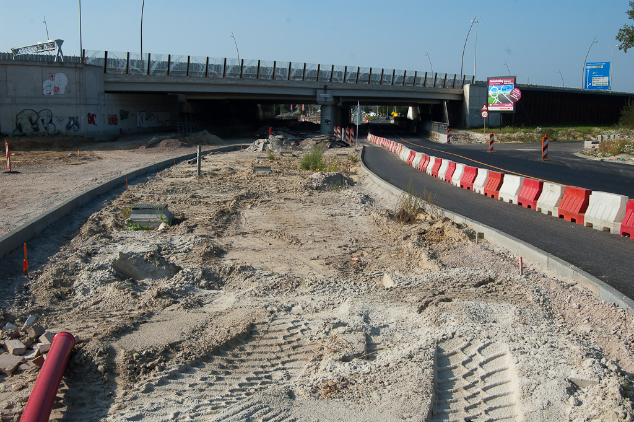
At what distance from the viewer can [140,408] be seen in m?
4.21

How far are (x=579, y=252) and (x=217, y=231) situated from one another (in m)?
6.98

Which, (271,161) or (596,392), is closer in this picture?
(596,392)

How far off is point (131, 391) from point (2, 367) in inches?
53.4

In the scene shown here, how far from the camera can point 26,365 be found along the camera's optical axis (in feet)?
15.7

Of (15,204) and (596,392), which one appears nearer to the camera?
(596,392)

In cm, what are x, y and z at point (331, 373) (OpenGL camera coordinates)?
(14, -156, -473)

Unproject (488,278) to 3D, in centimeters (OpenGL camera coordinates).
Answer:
(253, -100, -727)

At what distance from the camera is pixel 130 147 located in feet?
107

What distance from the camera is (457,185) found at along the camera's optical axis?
1733cm

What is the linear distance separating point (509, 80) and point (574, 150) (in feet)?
63.5

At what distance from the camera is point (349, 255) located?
29.8ft

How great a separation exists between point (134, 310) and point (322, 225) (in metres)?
5.90

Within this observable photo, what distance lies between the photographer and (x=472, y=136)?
48.3 m

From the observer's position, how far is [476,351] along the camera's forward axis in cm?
512

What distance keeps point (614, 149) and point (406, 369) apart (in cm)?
2794

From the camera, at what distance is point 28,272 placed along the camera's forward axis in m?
7.62

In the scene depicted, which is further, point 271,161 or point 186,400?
point 271,161

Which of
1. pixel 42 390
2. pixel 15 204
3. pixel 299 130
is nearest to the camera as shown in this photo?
pixel 42 390

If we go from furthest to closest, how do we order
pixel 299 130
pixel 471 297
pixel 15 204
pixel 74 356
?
pixel 299 130
pixel 15 204
pixel 471 297
pixel 74 356

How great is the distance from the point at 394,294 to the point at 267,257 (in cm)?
276

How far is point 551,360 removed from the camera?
4895 millimetres

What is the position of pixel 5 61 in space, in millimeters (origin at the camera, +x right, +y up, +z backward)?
(-20413, 9771, -32281)
